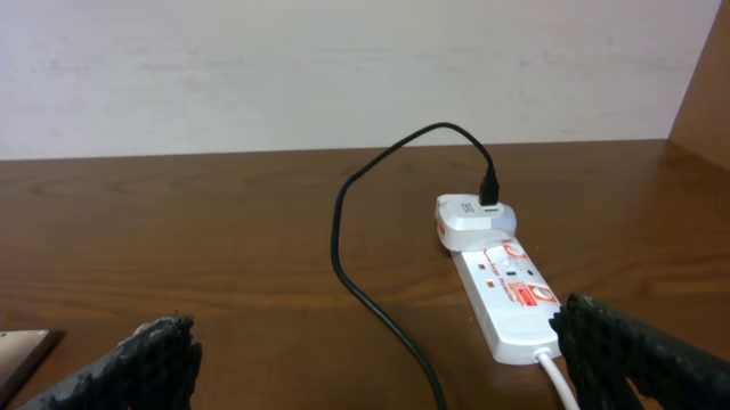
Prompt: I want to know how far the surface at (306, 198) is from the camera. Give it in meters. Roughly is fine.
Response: Roughly 0.47 meters.

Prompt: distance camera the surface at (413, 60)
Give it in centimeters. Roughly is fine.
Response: Looks like 56 centimeters.

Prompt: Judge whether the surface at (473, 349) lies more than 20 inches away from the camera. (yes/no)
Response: no

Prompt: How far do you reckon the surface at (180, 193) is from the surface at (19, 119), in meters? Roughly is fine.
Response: Best guess: 0.34 meters.

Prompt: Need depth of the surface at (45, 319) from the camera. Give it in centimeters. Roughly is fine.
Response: Maybe 31 centimeters.

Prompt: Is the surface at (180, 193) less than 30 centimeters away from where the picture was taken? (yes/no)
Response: no

